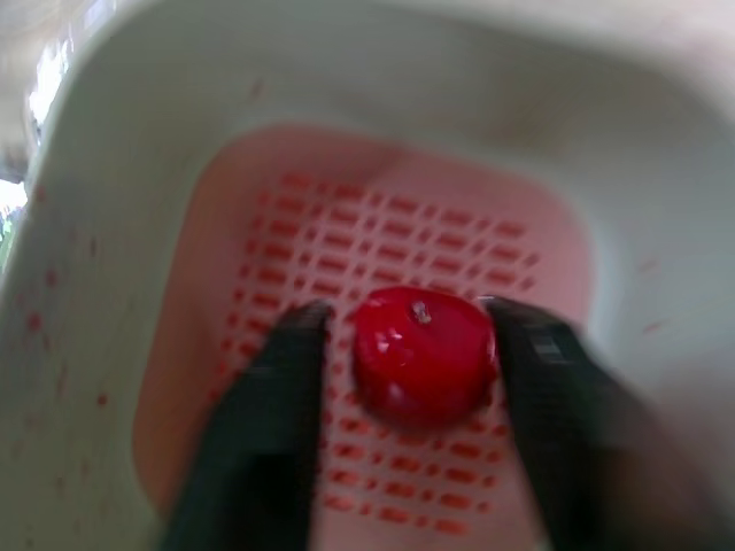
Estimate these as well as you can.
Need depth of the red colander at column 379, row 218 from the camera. approximately 5 inches
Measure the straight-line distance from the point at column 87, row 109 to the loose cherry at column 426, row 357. approximately 3 inches
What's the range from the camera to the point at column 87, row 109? approximately 3 inches
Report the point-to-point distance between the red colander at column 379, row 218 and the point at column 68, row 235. approximately 3 inches
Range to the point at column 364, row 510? approximately 5 inches
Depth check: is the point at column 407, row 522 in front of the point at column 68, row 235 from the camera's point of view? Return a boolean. false
